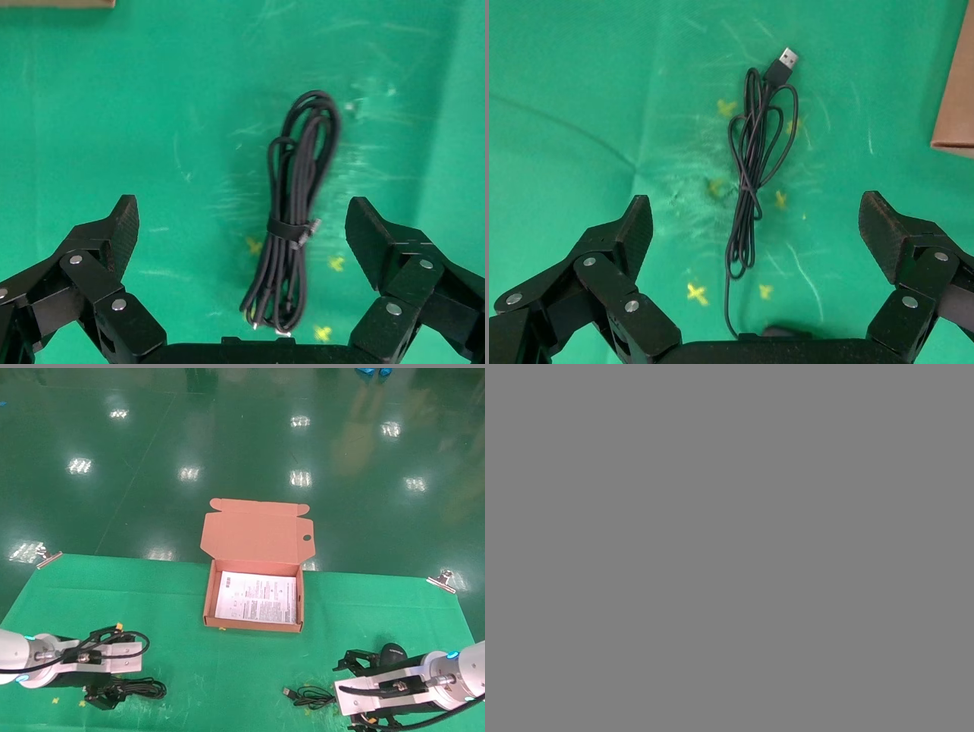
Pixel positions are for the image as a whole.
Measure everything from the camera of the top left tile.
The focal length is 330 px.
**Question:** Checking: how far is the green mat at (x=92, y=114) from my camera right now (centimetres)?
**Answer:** About 28.2 centimetres

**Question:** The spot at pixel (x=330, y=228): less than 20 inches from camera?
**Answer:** Yes

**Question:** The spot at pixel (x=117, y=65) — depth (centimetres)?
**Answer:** About 26.9 centimetres

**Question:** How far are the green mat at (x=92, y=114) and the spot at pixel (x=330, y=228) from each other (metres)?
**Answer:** About 0.221 metres

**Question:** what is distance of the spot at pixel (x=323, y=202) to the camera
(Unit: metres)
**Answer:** About 0.250 metres

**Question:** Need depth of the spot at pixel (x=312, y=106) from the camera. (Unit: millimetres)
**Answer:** About 231 millimetres

